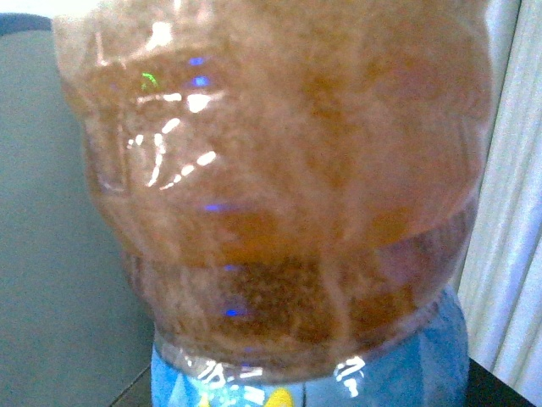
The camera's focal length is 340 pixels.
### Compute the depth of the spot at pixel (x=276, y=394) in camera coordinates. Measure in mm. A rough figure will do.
67mm.

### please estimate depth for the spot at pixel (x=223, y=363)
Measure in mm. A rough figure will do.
78mm.

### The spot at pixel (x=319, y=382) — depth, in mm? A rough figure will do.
68mm.

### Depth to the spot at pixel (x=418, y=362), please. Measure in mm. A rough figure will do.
68mm.

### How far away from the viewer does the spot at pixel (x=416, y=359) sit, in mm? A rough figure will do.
69mm.

